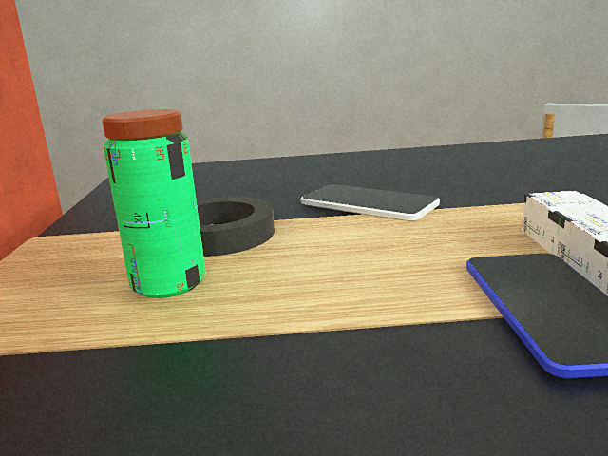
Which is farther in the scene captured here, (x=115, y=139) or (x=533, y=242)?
(x=533, y=242)

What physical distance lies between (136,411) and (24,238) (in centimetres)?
58.6

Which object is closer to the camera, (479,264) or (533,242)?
(479,264)

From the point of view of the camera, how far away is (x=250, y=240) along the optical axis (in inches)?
18.87

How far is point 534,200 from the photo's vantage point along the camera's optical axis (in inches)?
17.91

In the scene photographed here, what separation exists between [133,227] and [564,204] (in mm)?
351

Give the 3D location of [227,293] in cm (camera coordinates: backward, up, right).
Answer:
(-39.7, -5.0, -5.9)

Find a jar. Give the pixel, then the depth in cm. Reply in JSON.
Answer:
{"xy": [154, 201], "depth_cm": 36.4}

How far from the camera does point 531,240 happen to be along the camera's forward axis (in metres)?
0.46

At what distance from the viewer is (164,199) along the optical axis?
0.37m

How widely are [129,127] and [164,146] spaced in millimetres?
26

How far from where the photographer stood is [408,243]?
18.57 inches

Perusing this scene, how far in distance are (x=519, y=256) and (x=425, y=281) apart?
0.08m

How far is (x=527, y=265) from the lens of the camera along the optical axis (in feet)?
1.29

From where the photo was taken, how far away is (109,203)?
0.66 metres

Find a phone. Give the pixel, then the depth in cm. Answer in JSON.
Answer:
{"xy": [371, 201], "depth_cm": 57.3}

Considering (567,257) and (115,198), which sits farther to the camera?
(567,257)

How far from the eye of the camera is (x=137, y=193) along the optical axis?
361mm

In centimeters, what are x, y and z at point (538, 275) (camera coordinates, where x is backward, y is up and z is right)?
(-37.7, -3.5, 17.2)
